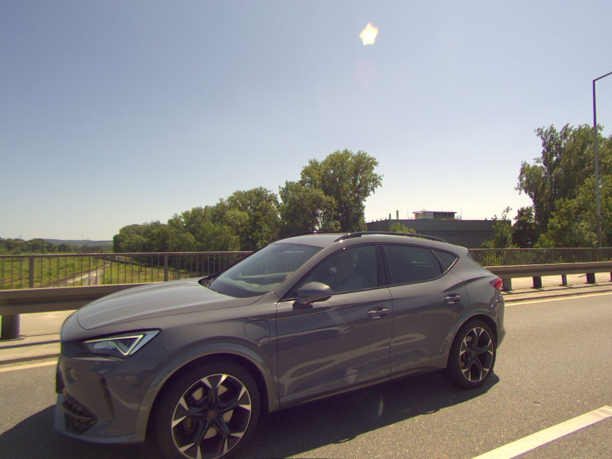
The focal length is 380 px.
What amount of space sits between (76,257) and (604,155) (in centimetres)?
8788

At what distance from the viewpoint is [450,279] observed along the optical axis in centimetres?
372

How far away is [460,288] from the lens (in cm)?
372

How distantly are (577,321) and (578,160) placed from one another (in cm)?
8412

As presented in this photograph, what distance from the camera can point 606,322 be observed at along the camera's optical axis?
21.7 feet

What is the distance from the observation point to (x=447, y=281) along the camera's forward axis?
3759 mm

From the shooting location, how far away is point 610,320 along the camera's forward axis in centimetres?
677

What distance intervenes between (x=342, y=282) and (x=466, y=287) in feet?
4.93

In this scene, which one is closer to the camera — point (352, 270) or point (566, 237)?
point (352, 270)

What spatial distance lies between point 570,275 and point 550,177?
76643mm

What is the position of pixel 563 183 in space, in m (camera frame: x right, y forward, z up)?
(51.50, 75.27, 8.90)

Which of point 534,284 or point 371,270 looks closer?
point 371,270

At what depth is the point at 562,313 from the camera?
7366mm

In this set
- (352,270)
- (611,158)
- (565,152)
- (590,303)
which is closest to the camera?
(352,270)

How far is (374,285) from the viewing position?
3.60m

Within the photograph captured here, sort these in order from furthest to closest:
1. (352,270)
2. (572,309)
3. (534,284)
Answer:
(534,284), (572,309), (352,270)

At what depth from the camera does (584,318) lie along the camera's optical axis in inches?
274

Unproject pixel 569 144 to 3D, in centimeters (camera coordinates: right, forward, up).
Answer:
(5237, 7498, 1619)

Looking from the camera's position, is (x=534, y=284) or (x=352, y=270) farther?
(x=534, y=284)

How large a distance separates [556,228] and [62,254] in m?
62.9

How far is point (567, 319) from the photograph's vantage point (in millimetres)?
6732

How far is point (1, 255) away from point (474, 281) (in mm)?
8060

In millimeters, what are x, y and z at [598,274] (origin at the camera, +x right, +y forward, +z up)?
(10683, 13769, -1588)
